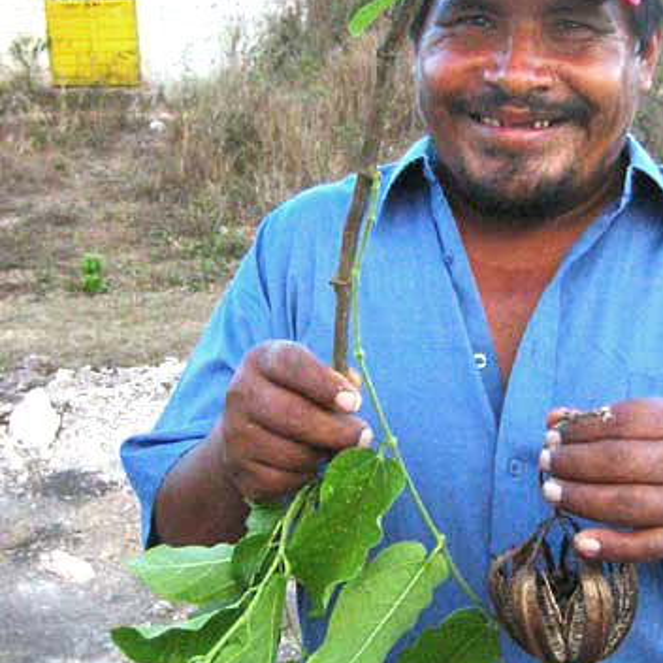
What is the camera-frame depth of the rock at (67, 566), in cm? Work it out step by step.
Edge pixels: (40, 556), (94, 578)
Physical size across the view ≈ 20.4 cm
Size in pixels = √((94 − 40)² + (578 − 556)²) = 58 px
Focal length ≈ 1260 px
Distance from the camera = focal length × physical size / size in pixels = 1260 × 20.4 / 58 = 443.2 cm
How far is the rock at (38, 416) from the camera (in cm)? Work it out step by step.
Edge pixels: (37, 387), (37, 452)
Physical size across the view ≈ 27.8 cm
Size in pixels = 452 − 387 = 65 px
Distance from the camera = focal length × physical size / size in pixels = 1260 × 27.8 / 65 = 538.9 cm
